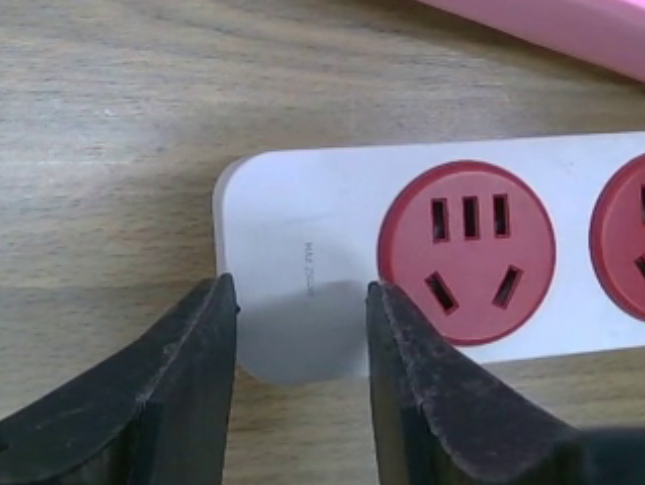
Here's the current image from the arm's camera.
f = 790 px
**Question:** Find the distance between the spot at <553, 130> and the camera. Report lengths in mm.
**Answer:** 189 millimeters.

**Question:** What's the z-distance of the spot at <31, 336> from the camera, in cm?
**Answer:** 17.2 centimeters.

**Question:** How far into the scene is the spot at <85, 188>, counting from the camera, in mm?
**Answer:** 172 millimeters.

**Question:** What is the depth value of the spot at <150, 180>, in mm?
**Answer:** 174 millimeters.

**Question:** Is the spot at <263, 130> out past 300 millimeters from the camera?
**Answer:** No.

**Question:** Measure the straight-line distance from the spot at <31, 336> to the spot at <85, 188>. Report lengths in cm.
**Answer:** 3.4 centimeters.

